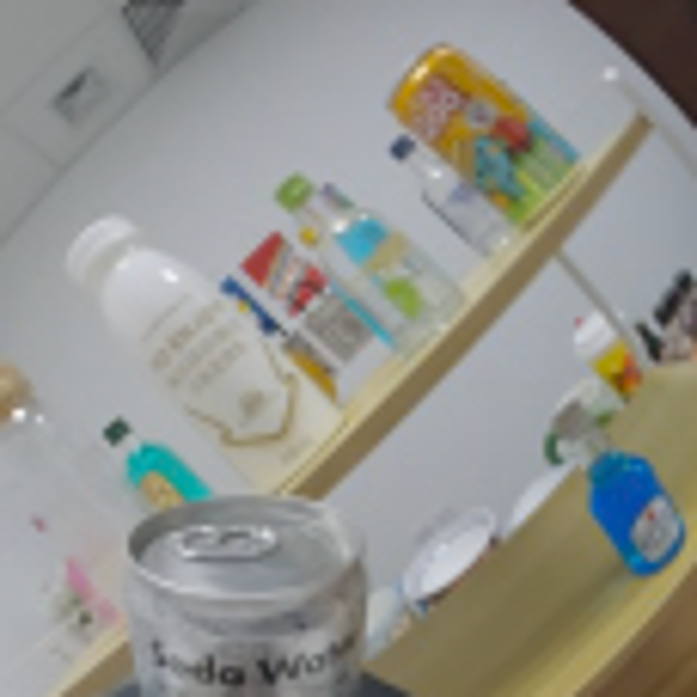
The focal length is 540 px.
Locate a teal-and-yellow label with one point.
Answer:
(162, 467)

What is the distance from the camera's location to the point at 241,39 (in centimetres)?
218.2

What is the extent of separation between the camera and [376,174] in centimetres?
213.2

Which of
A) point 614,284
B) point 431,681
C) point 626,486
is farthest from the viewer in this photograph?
point 614,284

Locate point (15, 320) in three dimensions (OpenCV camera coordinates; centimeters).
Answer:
(-143.4, -16.0, 201.5)

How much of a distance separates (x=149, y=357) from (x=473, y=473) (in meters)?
1.980

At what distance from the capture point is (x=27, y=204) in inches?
79.50

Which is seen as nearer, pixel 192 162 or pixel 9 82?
pixel 9 82

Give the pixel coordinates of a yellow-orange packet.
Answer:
(479,131)

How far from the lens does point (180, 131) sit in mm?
2120

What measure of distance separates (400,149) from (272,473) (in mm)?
239

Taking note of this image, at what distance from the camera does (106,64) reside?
5.888 ft

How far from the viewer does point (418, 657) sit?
0.335m

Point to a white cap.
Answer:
(100,247)

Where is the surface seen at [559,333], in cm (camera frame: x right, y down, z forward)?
(88.7, -8.5, 211.3)

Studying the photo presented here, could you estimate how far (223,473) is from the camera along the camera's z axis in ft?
6.556

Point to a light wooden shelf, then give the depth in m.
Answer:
(467,327), 0.205 m

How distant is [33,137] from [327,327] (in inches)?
55.68

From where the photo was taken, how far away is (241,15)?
7.206 ft

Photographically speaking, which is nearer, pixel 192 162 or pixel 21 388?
pixel 21 388

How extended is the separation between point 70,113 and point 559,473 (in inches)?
84.08

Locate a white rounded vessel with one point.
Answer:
(455, 559)
